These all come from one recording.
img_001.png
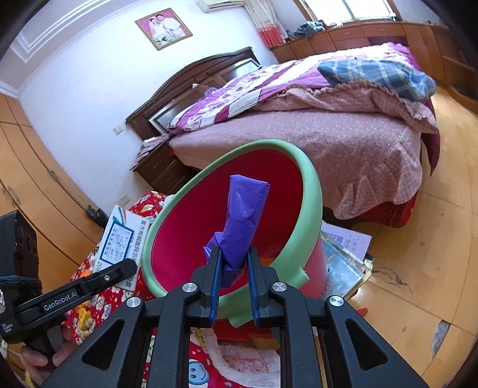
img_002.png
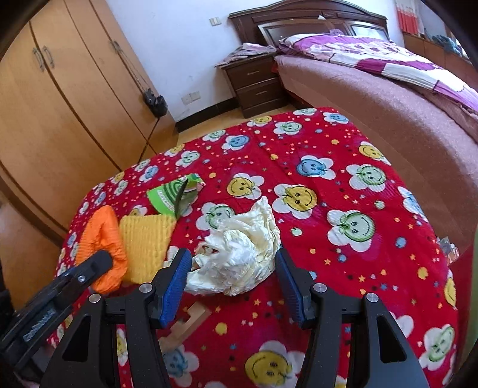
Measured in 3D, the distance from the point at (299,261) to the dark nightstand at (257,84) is 1518mm.
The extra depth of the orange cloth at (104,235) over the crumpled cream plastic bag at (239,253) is 30mm.
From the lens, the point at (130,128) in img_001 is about 1711mm away.
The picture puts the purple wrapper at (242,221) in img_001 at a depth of 108mm.
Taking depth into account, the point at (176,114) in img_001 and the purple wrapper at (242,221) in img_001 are 2110mm apart.
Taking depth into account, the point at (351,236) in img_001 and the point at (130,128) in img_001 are 2185mm apart.
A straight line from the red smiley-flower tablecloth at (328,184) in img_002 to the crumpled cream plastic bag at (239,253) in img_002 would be 102mm long.
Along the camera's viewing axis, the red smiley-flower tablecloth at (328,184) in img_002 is 146mm out.
